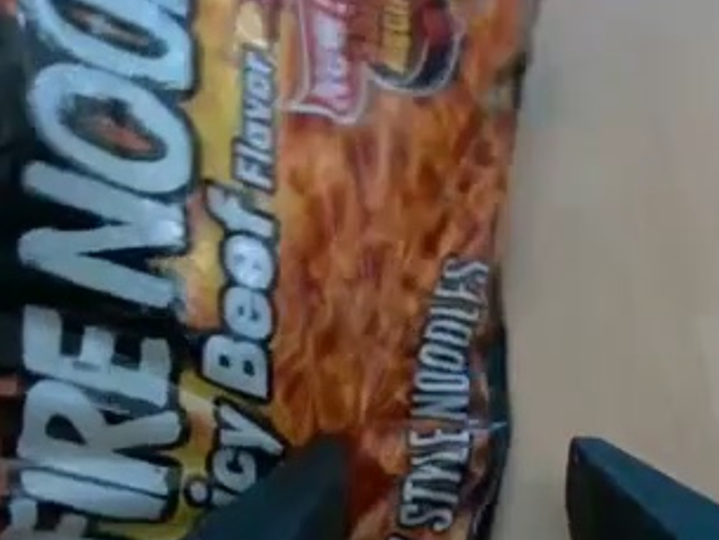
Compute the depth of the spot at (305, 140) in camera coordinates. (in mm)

104 millimeters

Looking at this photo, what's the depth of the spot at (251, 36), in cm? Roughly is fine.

10 centimeters

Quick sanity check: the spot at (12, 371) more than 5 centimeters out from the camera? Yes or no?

Yes

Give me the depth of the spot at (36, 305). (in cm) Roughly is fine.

8 centimeters

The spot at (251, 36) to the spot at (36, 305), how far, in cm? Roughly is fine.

4 centimeters

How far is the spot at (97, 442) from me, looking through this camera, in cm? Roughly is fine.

9 centimeters

